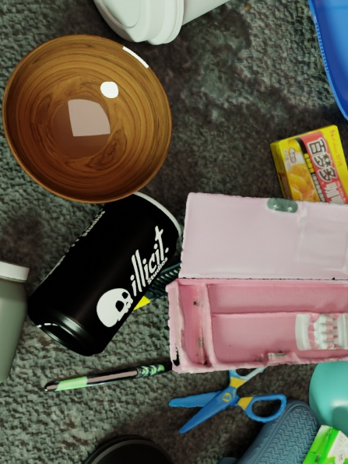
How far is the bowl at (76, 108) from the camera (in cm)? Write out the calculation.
Edge pixels: (2, 119), (171, 119)
Actual span ≈ 15.6 cm
Span in the image = 171 - 2 = 169 px
Focal length ≈ 710 px
Distance from the camera = focal length * actual span / span in the image = 710 * 15.6 / 169 = 65.5 cm
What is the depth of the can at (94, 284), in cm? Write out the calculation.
Edge pixels: (162, 206), (53, 339)
Actual span ≈ 16.0 cm
Span in the image = sqrt((162 - 53)^2 + (339 - 206)^2) = 172 px
Distance from the camera = focal length * actual span / span in the image = 710 * 16.0 / 172 = 66.0 cm
